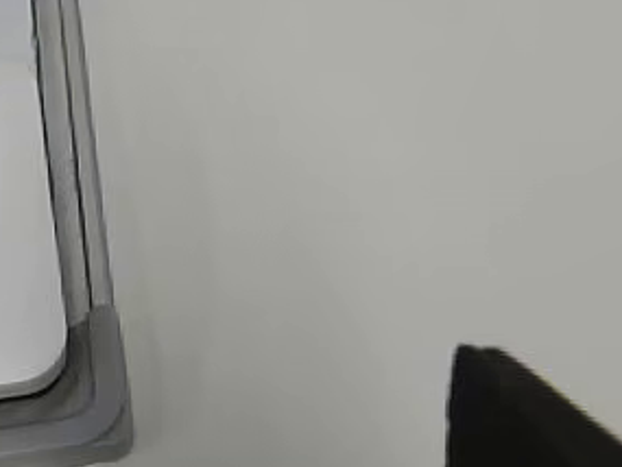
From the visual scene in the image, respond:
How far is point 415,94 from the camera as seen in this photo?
44.3 centimetres

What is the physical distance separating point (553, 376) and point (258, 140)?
13.9 cm

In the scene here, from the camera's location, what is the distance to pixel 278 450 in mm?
349

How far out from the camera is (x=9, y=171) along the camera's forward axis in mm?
358

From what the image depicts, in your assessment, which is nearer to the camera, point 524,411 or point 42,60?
point 524,411

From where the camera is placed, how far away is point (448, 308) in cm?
38.6

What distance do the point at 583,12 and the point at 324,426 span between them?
0.230 meters

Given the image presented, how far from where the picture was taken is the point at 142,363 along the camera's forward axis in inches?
14.19

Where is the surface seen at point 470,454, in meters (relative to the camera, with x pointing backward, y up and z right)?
(-0.112, -0.022, 0.016)

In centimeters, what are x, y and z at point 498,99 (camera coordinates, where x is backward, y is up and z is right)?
(-44.5, 5.4, 7.5)

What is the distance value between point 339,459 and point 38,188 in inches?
5.24

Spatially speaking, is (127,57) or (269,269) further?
(127,57)

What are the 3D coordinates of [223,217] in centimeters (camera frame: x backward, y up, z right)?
(-39.8, 0.6, -3.2)

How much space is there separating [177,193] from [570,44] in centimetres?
18.2

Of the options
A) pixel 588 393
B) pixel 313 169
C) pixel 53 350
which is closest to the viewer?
pixel 53 350

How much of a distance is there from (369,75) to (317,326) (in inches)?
4.81

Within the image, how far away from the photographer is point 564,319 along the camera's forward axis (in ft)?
1.272

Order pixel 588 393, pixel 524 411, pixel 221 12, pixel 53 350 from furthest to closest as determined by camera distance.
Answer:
pixel 221 12, pixel 588 393, pixel 53 350, pixel 524 411

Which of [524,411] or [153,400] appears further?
[153,400]

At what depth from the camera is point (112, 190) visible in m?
0.399

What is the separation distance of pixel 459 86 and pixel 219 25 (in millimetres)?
103

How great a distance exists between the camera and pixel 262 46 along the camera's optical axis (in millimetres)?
450

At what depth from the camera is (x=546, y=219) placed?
1.353 feet
